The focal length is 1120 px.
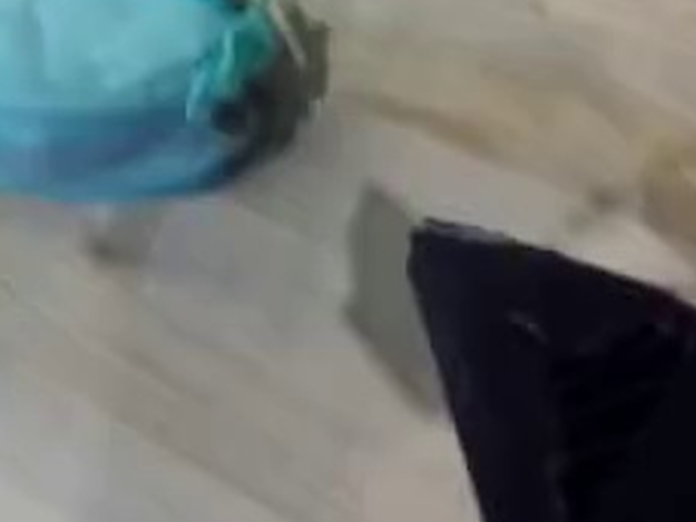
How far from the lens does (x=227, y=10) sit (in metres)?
0.35

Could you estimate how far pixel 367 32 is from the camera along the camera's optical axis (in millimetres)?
359

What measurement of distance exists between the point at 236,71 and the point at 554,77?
9.4 cm

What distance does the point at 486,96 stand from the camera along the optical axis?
0.35 m

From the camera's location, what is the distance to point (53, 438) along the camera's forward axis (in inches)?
16.19

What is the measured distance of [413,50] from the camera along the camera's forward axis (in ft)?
1.16

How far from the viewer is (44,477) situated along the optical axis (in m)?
0.41

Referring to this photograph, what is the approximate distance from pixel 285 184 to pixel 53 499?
15.1 cm

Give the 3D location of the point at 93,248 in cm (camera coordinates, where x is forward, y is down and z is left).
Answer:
(39.9, -0.4, 9.3)

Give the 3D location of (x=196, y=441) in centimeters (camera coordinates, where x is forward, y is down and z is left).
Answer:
(39.1, 6.2, 5.3)

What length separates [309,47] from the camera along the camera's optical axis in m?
0.36

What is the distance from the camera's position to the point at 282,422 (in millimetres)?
380

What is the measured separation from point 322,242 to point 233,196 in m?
0.04

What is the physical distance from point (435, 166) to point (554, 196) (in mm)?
36

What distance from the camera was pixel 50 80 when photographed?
0.30 m

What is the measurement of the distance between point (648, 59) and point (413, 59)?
0.07 meters

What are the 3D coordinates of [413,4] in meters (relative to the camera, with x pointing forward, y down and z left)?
(0.354, -0.081, -0.020)
